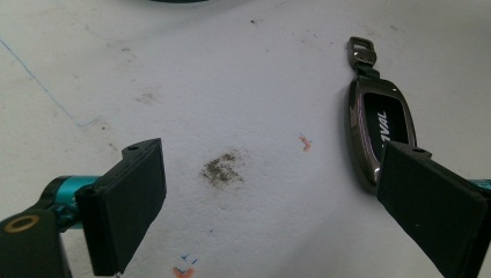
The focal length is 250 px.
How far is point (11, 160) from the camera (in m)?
0.14
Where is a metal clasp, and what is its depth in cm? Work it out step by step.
Position in the image: (361, 53)
Edge pixels: (349, 52), (374, 52)
Span in the image = 374 - 349 = 25 px
True span: about 2.2 cm
Depth = focal length * true span / span in the image = 250 * 2.2 / 25 = 22.0 cm
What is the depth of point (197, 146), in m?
0.15
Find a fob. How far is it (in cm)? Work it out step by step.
Position in the image: (379, 121)
Edge pixels: (347, 118), (407, 106)
Span in the image = sqrt((407 - 347)^2 + (118 - 106)^2) = 61 px
True span: about 4.0 cm
Depth = focal length * true span / span in the image = 250 * 4.0 / 61 = 16.4 cm
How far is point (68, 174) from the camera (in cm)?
13.4
